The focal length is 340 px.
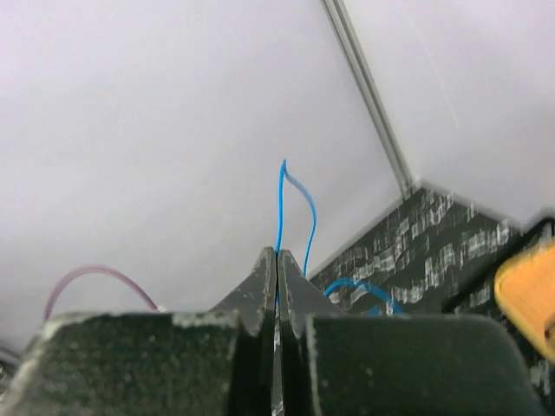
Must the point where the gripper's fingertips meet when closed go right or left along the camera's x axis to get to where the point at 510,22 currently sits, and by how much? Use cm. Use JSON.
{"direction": "right", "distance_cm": 30.8}

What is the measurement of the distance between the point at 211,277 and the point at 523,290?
0.668 metres

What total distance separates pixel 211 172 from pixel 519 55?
58.8cm

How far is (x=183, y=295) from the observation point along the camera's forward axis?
867 mm

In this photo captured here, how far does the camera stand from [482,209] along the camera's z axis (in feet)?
2.588

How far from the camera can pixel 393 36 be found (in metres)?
0.643

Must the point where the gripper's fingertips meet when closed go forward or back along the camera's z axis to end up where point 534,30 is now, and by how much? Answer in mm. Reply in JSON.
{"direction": "forward", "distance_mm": 282}

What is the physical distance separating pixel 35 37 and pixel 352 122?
66.0 centimetres

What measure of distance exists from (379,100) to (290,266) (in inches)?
31.43

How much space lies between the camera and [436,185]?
88.7 centimetres

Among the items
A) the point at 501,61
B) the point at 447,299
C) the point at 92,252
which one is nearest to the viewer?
the point at 501,61

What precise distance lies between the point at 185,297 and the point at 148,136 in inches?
16.42

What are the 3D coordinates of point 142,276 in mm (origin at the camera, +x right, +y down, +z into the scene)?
(-329, 153, 805)

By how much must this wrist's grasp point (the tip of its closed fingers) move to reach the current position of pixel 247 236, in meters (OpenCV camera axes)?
(-0.083, 0.043, 0.718)

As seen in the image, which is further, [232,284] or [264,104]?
[232,284]

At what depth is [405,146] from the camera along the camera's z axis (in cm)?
88.5

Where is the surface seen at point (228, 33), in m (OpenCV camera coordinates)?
(-0.103, -0.352, 0.666)

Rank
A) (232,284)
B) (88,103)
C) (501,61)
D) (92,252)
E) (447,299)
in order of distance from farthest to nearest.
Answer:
(232,284)
(92,252)
(447,299)
(88,103)
(501,61)

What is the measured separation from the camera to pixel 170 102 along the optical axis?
0.678m

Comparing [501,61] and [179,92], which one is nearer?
[501,61]

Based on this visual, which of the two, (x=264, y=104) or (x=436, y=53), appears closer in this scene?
(x=436, y=53)

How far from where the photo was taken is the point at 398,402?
0.029 m

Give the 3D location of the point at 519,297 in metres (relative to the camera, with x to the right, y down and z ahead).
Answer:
(0.406, 0.146, 0.570)

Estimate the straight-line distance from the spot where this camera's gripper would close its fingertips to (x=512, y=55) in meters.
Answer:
0.523

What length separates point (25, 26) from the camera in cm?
55.6

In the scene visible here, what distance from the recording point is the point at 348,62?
2.554 feet

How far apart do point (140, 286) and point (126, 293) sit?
0.117 ft
